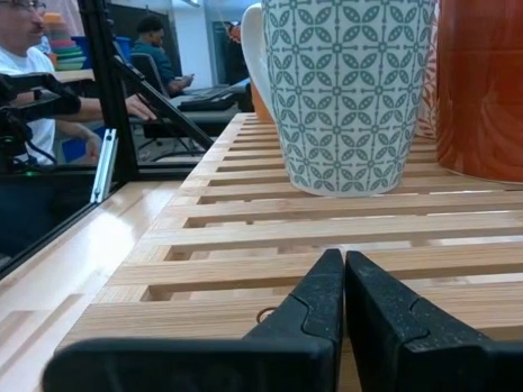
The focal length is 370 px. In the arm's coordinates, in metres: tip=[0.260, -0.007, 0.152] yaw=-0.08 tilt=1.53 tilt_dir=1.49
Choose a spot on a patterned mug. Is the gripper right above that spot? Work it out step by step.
Patterned mug: at (339, 90)
Where the gripper would land: (344, 296)
Offset right in the picture ≈ 0.003 m
Offset up in the picture ≈ 0.073 m
Picture right, in the arm's axes = (cos(yaw), sin(yaw)) = (cos(-0.08), sin(-0.08)) = (0.997, -0.080)
Picture up, in the arm's axes = (-sin(yaw), cos(yaw)) = (0.080, 0.997)
Move = offset right · picture right + offset up · picture up = 0.003 · (0.997, -0.080) + 0.073 · (0.080, 0.997) = (0.009, 0.073) m
Goal = tip + move = (0.260, -0.007) + (0.009, 0.073) = (0.269, 0.066) m
Length of the move = √(0.009² + 0.073²) = 0.074 m
Lined up (within 0.02 m)? 0.074 ≥ 0.02, so no
